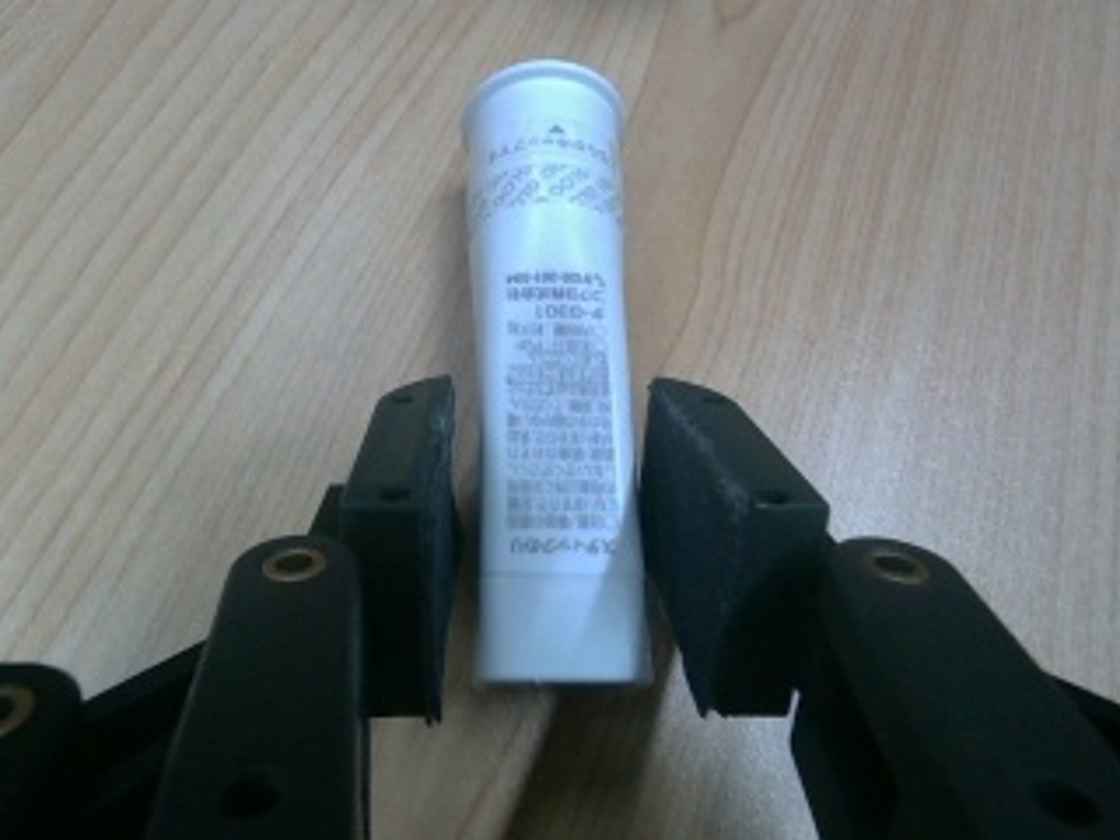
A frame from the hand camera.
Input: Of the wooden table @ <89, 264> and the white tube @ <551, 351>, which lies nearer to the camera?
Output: The white tube
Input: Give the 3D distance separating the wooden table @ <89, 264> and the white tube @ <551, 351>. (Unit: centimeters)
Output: 8.5 cm
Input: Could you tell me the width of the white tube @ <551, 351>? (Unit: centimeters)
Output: 1.9 cm
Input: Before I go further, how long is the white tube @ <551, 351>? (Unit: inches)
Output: 3.2 in
